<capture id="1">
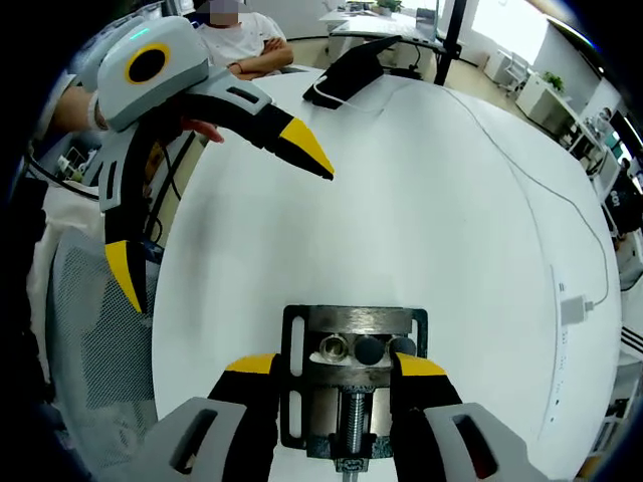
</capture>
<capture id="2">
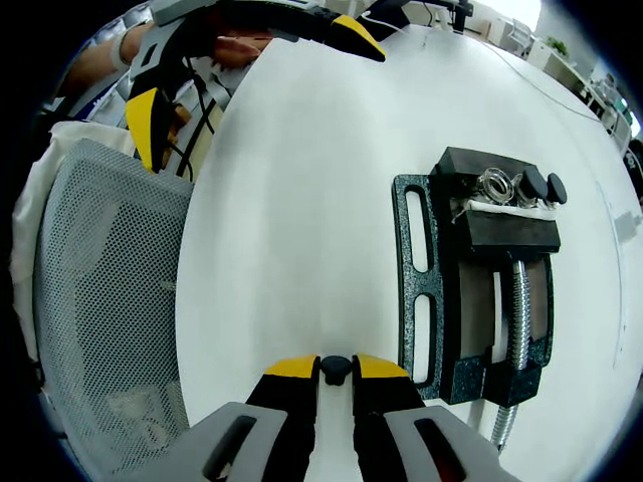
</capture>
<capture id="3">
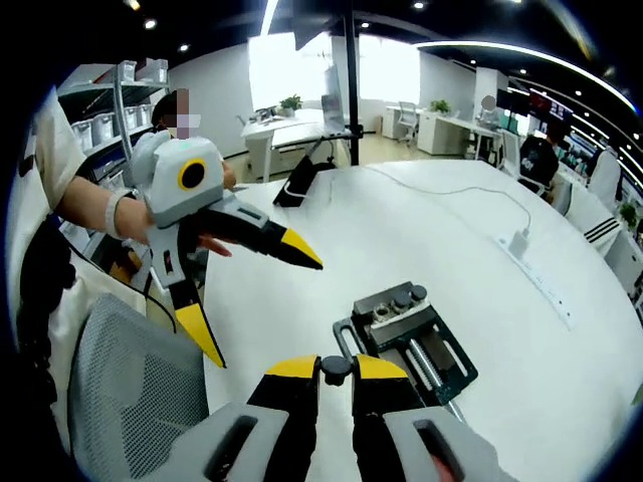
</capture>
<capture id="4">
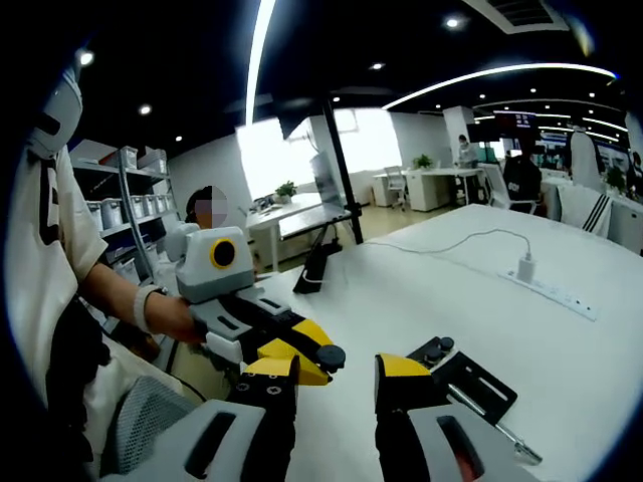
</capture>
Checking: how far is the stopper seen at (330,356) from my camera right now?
around 12.0 centimeters
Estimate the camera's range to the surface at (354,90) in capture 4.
around 333.3 centimeters
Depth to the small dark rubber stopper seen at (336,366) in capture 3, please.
around 11.2 centimeters
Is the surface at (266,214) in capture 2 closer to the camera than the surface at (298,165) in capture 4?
yes
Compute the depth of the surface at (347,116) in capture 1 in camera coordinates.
around 28.5 centimeters
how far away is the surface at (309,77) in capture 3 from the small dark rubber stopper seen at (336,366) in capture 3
around 442.5 centimeters
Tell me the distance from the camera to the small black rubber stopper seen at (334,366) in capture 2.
around 11.1 centimeters
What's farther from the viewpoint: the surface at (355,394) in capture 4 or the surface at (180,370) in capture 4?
the surface at (180,370) in capture 4
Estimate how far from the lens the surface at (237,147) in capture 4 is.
around 355.9 centimeters
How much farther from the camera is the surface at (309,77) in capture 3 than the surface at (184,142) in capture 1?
180.3 centimeters
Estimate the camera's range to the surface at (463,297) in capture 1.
around 19.4 centimeters
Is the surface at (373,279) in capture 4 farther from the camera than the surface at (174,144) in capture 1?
no
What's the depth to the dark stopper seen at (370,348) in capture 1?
around 12.5 centimeters
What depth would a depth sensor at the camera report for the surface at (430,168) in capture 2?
around 14.2 centimeters
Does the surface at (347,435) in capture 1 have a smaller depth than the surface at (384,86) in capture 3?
yes
